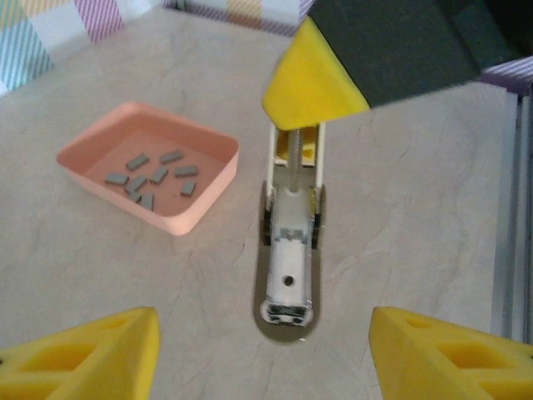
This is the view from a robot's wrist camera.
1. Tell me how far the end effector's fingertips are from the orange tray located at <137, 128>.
Roughly 16.3 inches.
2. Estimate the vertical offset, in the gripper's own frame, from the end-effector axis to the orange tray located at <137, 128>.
Down: 1.4 inches.
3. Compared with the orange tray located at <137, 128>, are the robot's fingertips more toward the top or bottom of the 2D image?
Bottom.
